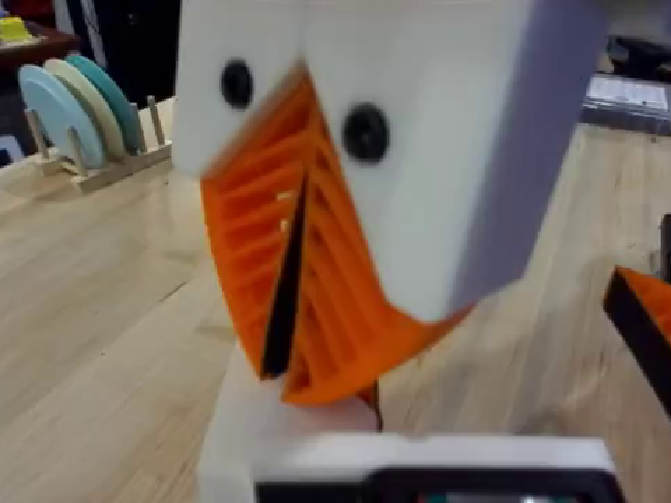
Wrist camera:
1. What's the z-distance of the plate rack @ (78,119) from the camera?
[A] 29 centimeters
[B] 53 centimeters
B
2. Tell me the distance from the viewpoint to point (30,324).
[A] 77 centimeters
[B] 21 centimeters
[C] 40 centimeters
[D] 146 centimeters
C
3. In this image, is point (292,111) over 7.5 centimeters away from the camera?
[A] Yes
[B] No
A
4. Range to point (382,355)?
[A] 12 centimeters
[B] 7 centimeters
A
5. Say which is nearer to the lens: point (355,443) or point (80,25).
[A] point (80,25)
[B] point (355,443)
B
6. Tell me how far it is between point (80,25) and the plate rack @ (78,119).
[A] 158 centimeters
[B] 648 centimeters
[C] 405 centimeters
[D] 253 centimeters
D
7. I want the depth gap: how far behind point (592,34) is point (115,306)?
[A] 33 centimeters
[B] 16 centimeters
A
